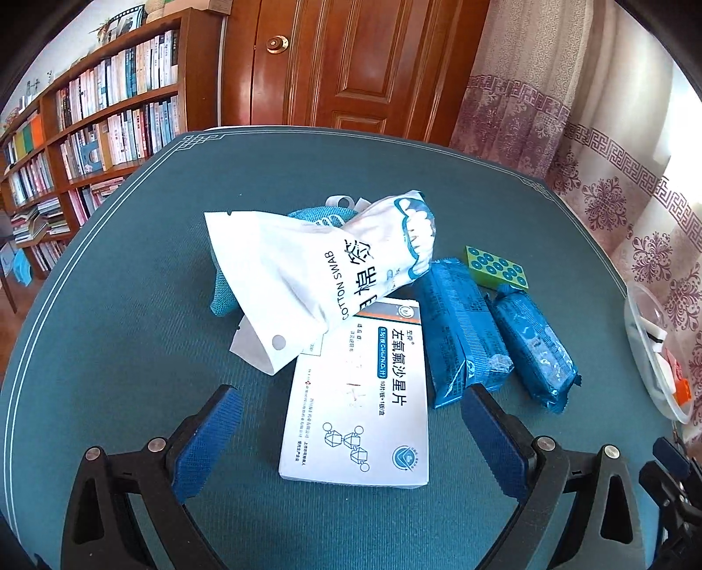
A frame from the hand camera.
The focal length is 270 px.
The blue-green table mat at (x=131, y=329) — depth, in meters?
~0.134 m

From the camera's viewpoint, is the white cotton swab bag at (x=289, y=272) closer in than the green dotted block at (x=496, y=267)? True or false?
True

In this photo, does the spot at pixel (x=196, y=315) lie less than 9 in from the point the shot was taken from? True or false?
True

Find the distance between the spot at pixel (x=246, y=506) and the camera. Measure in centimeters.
~9.3 cm

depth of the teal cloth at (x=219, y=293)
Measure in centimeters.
~12.9 cm

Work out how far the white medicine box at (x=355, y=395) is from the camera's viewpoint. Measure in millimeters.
~116 mm

